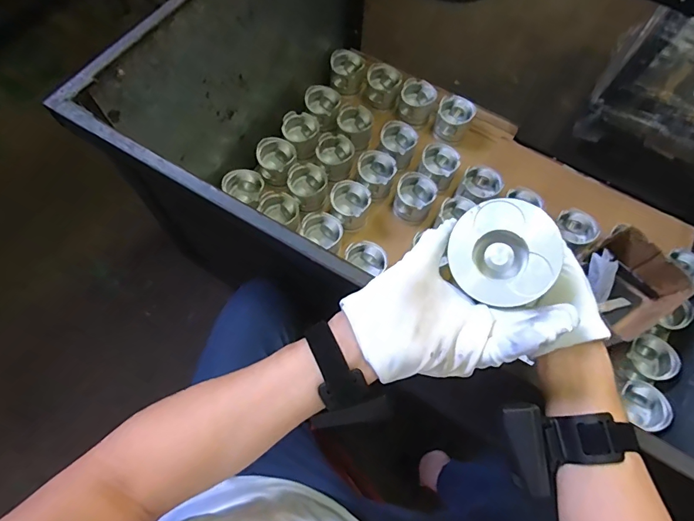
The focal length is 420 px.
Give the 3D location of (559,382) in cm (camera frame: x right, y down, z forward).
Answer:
(18.3, 10.5, 35.9)

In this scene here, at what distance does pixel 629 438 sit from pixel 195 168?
83.6 cm

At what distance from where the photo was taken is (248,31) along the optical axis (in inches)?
31.99

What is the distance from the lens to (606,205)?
3.495 ft

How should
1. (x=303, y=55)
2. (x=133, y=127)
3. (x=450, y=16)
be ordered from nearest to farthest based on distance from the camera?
(x=133, y=127)
(x=303, y=55)
(x=450, y=16)

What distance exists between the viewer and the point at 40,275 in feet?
4.024

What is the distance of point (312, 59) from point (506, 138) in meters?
0.550

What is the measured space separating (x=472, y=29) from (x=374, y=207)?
1279 mm

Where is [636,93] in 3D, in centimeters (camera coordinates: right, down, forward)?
(79.0, -45.4, 114.1)

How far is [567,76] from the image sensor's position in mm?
1435

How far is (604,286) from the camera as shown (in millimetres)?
818

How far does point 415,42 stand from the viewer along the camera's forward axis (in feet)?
6.207

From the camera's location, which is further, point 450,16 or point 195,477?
point 450,16

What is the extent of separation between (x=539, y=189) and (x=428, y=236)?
89.2 centimetres

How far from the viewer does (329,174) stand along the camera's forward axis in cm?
100.7

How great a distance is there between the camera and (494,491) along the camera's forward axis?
0.601 metres

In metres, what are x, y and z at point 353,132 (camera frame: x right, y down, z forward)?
(0.017, -0.323, 1.054)

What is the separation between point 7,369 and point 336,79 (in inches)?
47.22

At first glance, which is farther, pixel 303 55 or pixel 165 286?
pixel 165 286

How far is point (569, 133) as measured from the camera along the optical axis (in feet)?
4.390

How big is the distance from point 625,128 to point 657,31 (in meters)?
0.268

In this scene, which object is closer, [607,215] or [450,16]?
[607,215]

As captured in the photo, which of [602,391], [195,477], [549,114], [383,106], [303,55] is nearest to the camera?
[195,477]
